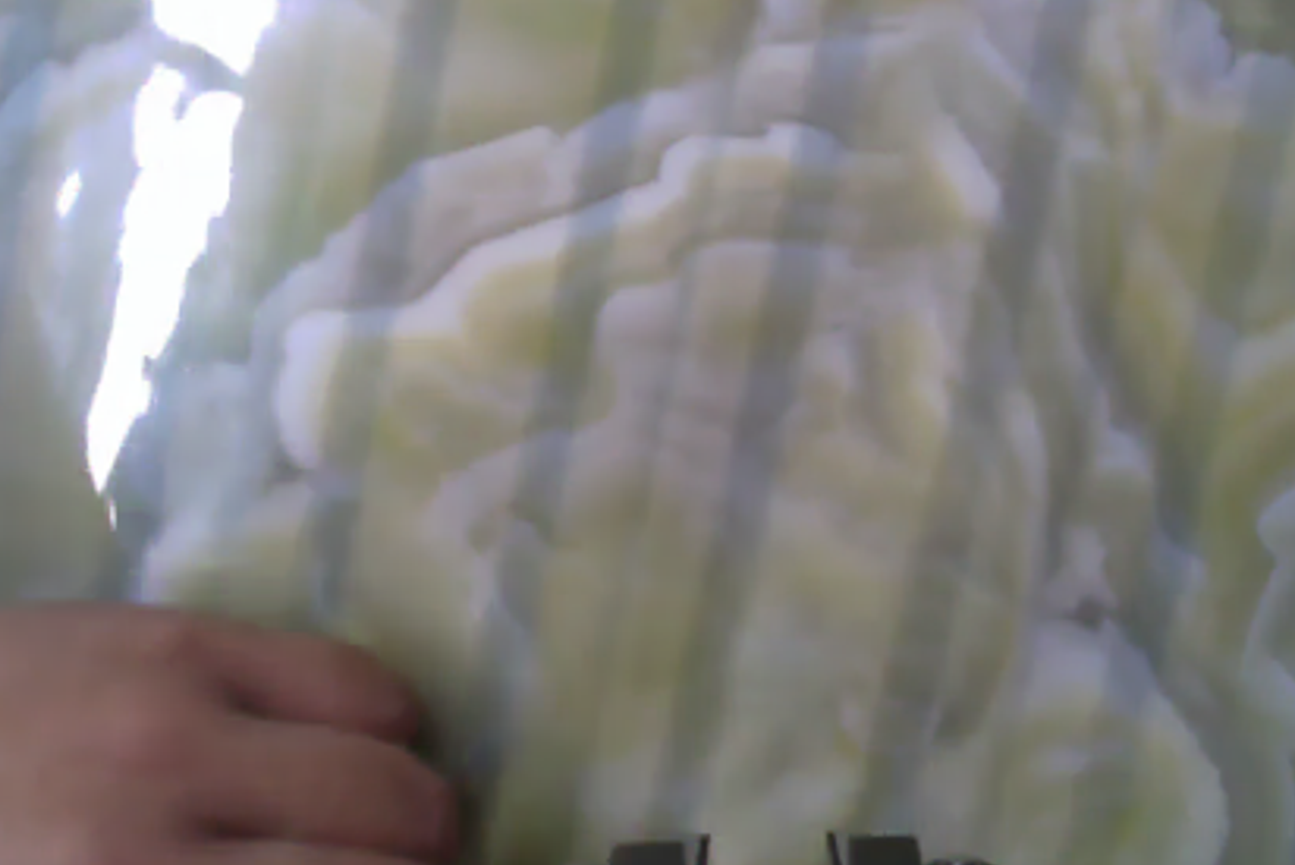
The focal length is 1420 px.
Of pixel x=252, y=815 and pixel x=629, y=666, pixel x=252, y=815 is higher.
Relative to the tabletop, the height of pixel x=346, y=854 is 0.055 m.
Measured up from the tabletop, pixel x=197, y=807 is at 0.066 m.
